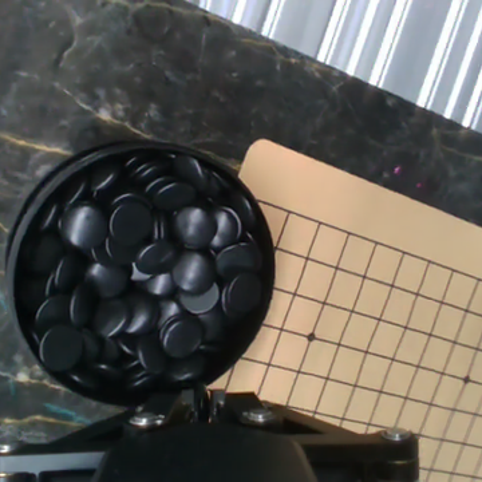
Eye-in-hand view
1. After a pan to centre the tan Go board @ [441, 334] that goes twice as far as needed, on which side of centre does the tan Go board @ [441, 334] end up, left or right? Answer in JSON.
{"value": "left"}
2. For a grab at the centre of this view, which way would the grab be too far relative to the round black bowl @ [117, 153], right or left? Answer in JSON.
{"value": "right"}
